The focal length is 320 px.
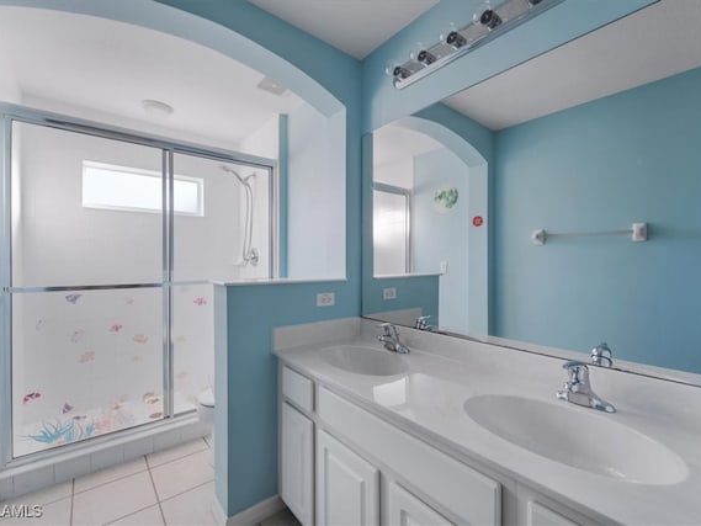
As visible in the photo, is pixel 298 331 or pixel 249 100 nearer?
pixel 298 331

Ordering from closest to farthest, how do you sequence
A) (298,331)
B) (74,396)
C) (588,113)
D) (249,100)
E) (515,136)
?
(588,113) < (515,136) < (298,331) < (74,396) < (249,100)

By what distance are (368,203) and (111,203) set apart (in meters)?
1.83

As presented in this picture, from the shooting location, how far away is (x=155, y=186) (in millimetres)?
2381

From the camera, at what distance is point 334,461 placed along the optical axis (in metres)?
1.22

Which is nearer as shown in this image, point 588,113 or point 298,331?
point 588,113

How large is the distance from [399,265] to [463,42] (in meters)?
1.10

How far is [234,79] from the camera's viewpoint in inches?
88.6

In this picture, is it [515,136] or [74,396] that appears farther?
[74,396]

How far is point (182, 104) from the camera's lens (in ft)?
8.49

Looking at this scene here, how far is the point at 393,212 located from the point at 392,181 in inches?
7.3

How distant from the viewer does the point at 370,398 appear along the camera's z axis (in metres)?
1.05

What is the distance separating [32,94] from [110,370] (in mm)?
2158

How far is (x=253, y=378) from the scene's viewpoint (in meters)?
1.55

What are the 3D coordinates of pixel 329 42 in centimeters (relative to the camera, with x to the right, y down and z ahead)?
(-12, -126, 180)

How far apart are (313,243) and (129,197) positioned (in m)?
1.37

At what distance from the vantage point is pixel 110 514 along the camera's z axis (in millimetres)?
1621

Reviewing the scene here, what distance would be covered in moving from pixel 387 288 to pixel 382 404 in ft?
3.21

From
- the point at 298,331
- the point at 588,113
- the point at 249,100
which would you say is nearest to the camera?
the point at 588,113

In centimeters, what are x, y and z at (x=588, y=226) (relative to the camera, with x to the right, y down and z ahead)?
(84, -13, 111)

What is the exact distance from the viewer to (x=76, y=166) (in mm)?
2105

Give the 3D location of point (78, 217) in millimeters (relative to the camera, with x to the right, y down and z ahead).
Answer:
(-1814, -303, 2111)

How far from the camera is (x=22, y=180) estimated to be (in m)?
1.96
